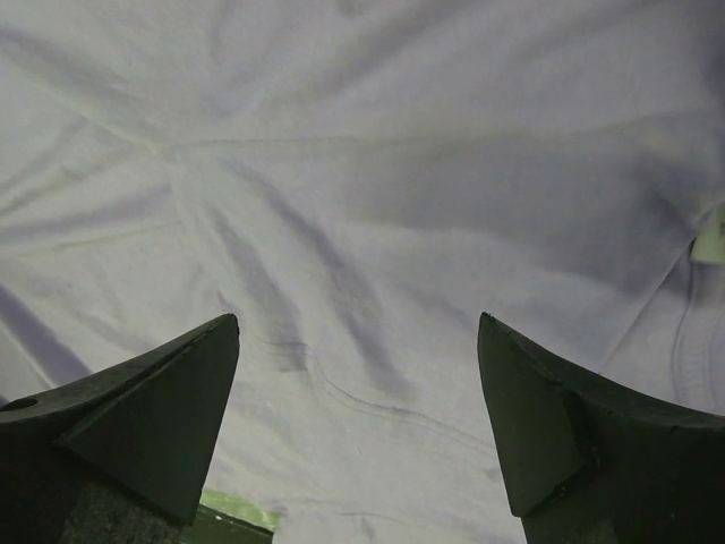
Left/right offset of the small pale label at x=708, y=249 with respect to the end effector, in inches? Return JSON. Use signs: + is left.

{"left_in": -4.8}

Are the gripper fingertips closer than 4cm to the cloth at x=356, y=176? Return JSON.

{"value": false}

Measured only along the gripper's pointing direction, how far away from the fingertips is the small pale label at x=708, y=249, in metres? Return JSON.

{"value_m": 0.023}

